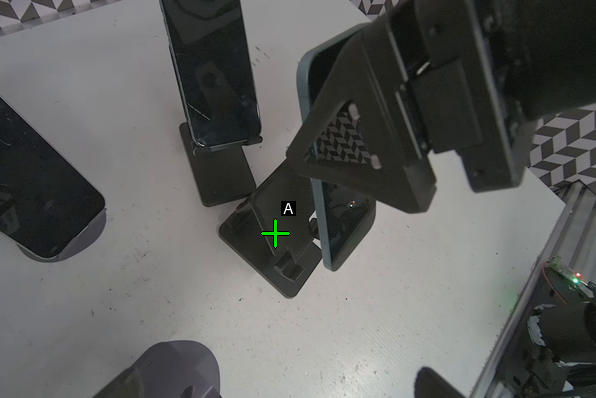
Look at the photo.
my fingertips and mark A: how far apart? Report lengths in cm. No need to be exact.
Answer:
16 centimetres
